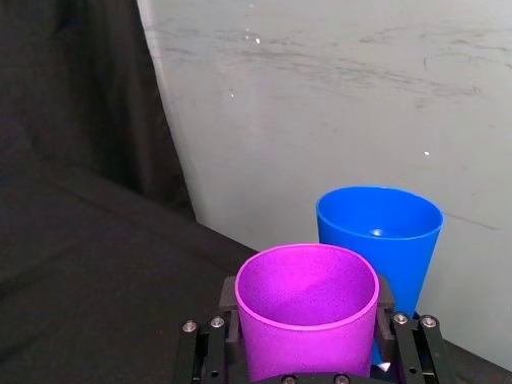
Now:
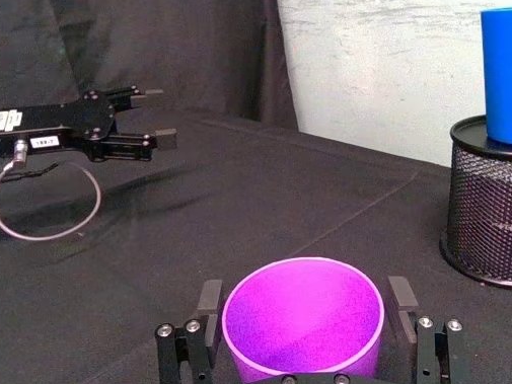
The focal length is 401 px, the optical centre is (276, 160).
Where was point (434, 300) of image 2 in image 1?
out of view
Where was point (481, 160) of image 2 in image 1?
out of view
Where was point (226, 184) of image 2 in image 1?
[59, 319]
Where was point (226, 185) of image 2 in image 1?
[58, 321]
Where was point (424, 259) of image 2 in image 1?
out of view
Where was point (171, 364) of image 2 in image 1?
on the gripper
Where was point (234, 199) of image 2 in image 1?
[62, 350]
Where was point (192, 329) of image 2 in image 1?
on the gripper
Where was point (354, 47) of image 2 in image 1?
[238, 85]
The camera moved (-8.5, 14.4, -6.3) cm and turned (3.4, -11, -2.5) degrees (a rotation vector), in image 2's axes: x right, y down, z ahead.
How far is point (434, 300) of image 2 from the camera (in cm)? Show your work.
In image 1: out of view, so can't triangulate
Depth by eye ≈ 26.4 cm
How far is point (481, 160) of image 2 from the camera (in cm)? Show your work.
In image 1: out of view, so can't triangulate
Depth by eye ≈ 25.1 cm
